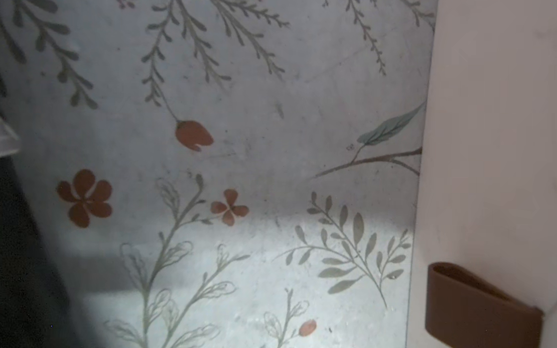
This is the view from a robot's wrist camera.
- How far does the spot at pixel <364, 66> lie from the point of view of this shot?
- 12.2 cm
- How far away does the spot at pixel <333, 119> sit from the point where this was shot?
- 12.3 cm
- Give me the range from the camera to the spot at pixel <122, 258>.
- 12.6 cm
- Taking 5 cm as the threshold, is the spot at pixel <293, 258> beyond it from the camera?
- yep
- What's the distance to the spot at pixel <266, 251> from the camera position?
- 12.8 cm
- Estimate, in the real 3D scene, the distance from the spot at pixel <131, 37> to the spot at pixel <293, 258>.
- 8.7 cm
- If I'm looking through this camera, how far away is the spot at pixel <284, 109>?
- 12.2 cm
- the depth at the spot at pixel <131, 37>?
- 11.8 cm
